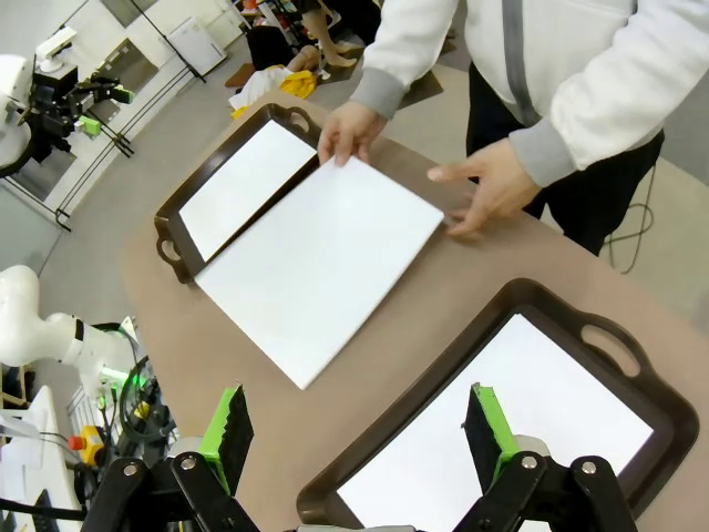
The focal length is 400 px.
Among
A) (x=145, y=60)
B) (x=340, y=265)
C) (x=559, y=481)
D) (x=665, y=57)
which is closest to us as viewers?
(x=559, y=481)

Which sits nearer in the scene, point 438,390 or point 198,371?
point 438,390

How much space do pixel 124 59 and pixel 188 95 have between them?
881mm

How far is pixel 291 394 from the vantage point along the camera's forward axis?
0.526 meters

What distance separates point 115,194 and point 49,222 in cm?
126.2

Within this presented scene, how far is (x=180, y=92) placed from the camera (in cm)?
379.7

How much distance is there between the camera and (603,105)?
0.329 metres

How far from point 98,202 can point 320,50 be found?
277.3 centimetres

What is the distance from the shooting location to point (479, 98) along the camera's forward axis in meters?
0.659

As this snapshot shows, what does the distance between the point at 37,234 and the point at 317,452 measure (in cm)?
481.0

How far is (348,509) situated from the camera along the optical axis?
1.367 ft

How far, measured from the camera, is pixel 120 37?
3048 millimetres

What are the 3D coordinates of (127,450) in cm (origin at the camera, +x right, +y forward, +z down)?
(-53.1, 75.6, 39.7)

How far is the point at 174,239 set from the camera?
799 millimetres

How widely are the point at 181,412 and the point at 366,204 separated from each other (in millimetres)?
450

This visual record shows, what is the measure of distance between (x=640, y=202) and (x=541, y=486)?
5.278 ft

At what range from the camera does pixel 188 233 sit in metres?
0.784

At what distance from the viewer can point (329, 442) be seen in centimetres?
47.3

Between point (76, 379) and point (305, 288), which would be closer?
point (305, 288)

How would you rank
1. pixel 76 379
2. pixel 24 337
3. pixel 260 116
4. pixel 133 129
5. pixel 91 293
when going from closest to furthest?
pixel 24 337, pixel 260 116, pixel 76 379, pixel 91 293, pixel 133 129

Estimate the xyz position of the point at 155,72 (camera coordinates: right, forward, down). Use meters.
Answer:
(-2.195, 3.544, -2.247)

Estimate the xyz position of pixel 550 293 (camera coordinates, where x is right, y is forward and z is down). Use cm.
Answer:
(21.6, 41.1, 1.6)

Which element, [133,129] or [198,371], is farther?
[133,129]
